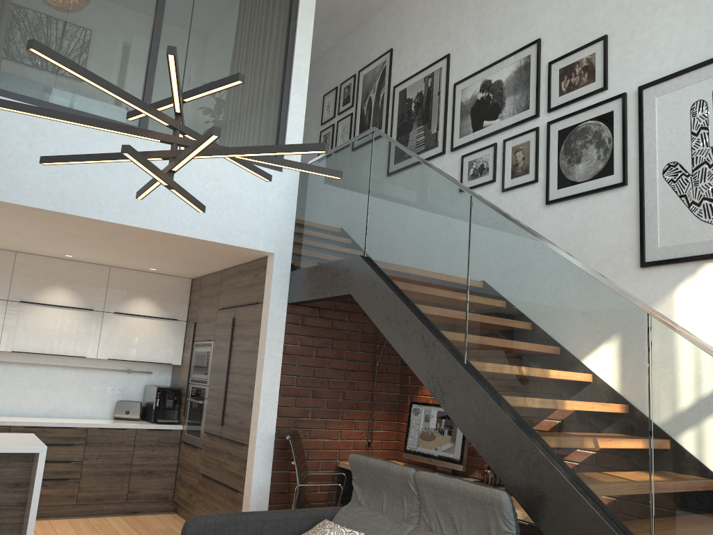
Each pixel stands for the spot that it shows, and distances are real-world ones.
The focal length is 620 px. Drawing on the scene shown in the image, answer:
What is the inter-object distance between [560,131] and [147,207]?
3069mm

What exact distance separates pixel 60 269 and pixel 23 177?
2.17m

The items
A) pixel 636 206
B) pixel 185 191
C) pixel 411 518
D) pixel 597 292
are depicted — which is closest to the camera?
pixel 185 191

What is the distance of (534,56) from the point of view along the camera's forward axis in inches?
190

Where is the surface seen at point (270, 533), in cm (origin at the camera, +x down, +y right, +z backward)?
(147, -48, -342)

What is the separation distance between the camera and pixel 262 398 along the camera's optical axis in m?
4.88

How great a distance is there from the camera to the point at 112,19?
4623mm

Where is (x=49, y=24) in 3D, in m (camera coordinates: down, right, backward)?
(-1.72, -2.17, -4.38)

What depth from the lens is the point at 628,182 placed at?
396cm

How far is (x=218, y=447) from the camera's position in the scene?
5.41m

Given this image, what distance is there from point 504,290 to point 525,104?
2261 mm

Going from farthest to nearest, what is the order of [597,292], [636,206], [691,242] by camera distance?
[636,206], [691,242], [597,292]

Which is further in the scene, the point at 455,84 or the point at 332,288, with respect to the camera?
the point at 455,84

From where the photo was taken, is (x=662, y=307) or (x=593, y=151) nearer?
(x=662, y=307)

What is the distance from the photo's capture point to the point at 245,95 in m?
5.16

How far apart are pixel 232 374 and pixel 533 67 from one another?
11.7 ft

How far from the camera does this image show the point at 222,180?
491 centimetres

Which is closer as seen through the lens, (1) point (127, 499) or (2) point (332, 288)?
(2) point (332, 288)

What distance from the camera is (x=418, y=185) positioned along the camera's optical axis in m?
3.90

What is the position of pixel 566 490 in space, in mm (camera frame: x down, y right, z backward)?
(936, 883, -2597)

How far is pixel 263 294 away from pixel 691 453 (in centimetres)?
355

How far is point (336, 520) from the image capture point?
358 centimetres

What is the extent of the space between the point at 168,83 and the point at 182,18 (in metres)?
0.57
